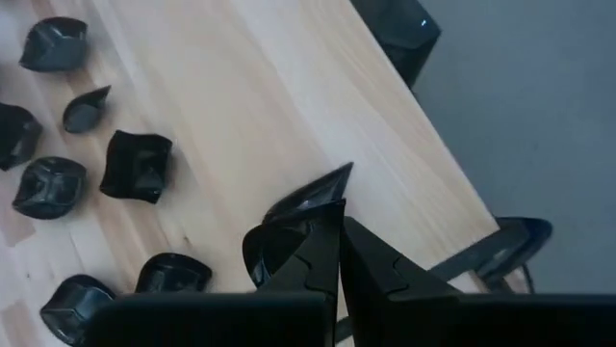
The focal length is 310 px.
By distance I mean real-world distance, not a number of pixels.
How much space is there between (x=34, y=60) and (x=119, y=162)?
20.9 centimetres

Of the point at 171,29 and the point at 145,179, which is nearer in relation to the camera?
the point at 171,29

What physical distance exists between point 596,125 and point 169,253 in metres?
1.52

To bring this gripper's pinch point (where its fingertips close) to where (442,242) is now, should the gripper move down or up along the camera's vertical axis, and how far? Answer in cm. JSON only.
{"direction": "down", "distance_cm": 3.4}

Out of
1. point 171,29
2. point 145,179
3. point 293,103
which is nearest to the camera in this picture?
point 293,103

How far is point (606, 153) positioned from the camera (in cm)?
115.8

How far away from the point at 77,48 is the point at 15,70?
121mm

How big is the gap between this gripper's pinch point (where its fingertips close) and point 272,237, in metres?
0.04

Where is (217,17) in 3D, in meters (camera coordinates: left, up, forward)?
(0.084, 0.145, 0.287)

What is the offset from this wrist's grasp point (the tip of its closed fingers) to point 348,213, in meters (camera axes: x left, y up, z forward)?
(-0.023, -0.012, 0.141)

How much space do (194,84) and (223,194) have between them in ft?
0.34

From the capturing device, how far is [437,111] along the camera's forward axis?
123.0 cm

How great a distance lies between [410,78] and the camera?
87.1cm

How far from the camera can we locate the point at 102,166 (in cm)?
44.1

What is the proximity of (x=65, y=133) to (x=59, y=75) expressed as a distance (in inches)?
3.65

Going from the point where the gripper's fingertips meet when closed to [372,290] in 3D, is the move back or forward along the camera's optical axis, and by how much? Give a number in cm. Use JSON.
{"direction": "back", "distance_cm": 4.3}

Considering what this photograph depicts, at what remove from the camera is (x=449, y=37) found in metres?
1.26

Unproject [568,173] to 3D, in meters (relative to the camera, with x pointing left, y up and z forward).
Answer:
(-0.979, 0.004, 1.159)

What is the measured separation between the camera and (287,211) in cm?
23.9

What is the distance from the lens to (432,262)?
0.785 ft

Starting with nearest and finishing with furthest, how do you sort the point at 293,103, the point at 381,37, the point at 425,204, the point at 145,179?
the point at 425,204 → the point at 293,103 → the point at 145,179 → the point at 381,37

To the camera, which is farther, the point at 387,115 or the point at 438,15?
the point at 438,15

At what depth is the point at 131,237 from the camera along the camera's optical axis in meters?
0.42

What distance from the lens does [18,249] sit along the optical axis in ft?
1.44

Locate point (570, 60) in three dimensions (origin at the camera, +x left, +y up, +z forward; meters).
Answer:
(-1.033, 0.451, 1.216)

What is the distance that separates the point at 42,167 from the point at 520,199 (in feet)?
4.54

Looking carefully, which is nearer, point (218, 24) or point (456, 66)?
point (218, 24)
